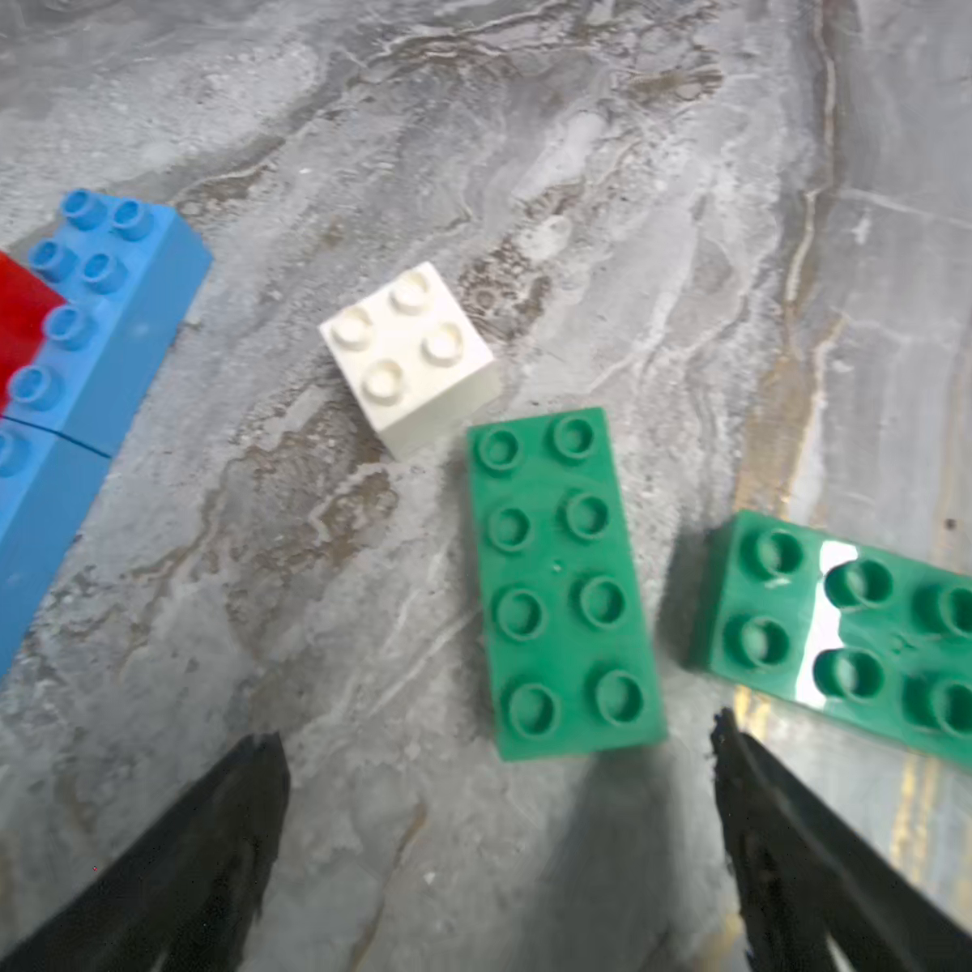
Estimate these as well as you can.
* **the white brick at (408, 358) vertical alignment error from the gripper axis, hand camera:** up 51mm
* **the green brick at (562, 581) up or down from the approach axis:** up
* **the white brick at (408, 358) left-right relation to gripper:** left
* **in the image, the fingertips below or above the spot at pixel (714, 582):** below
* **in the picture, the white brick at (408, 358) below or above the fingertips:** above
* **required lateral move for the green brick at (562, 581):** right
